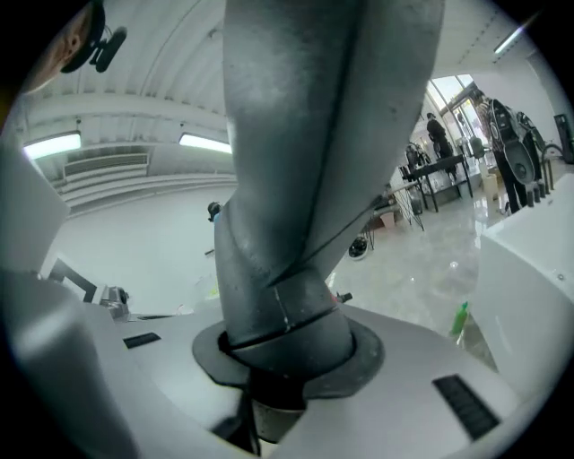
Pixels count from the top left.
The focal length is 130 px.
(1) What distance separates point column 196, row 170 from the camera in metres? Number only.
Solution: 2.64
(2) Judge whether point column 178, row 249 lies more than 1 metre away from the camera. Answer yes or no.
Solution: yes
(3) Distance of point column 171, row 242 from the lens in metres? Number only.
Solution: 2.07
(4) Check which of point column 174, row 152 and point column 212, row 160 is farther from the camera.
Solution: point column 212, row 160
